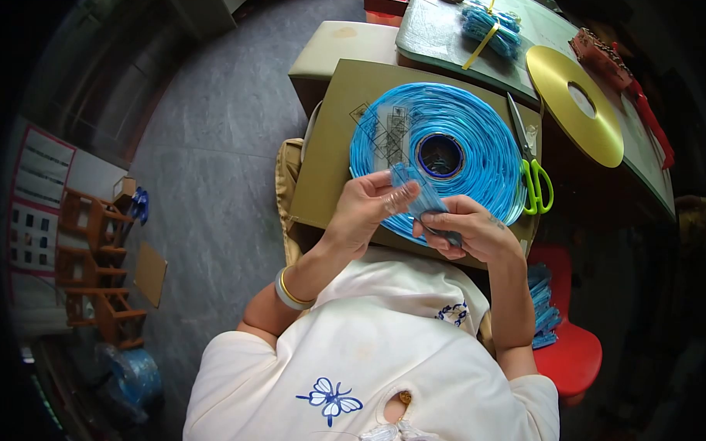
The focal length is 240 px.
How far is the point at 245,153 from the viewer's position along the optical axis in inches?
43.11

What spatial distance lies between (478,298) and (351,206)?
0.937ft

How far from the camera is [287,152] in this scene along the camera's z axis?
16.88 inches

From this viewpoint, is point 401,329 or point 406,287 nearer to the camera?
point 401,329

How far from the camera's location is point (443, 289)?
33.3cm

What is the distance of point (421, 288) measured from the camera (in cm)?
34.2

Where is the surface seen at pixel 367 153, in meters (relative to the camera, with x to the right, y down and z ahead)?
(0.022, -0.106, 0.365)

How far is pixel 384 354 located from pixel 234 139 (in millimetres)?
1287

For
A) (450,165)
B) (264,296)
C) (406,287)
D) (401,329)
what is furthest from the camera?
(450,165)

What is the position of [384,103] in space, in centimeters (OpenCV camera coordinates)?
(5.0, -19.7, 36.1)

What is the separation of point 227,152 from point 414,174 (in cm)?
119.7

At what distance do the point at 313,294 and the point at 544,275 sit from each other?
64.0 centimetres

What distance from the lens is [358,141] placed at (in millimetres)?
366

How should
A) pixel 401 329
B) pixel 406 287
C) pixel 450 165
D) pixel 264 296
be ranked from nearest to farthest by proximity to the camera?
pixel 401 329 < pixel 264 296 < pixel 406 287 < pixel 450 165

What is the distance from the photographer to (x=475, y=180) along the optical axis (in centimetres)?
34.2

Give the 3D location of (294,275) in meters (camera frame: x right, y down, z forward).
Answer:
(-0.068, 0.064, 0.264)

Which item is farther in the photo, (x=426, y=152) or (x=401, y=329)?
(x=426, y=152)

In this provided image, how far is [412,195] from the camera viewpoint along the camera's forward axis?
220 mm

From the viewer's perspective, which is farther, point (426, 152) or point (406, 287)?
point (426, 152)

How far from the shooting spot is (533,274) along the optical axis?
0.51 metres

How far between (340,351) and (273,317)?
0.13 meters

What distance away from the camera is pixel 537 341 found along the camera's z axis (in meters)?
0.43

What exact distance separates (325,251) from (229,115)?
135.6 cm
